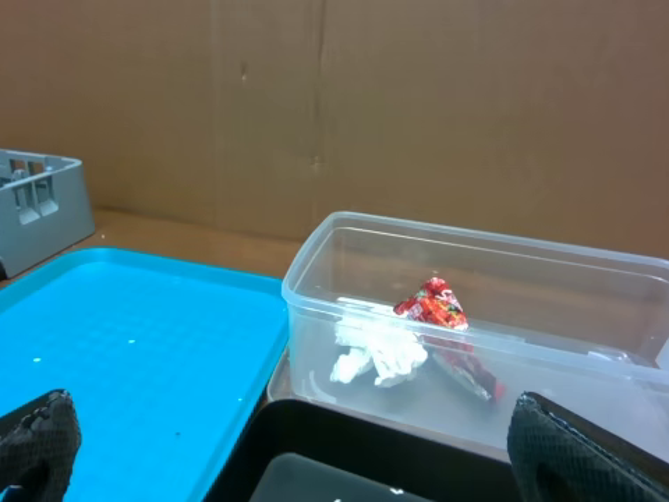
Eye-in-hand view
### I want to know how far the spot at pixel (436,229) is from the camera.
454 millimeters

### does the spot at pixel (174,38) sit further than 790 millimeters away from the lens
no

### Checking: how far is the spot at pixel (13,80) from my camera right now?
665 millimeters

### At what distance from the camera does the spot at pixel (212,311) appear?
460 millimeters

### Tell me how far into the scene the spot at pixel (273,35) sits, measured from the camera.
550 millimeters

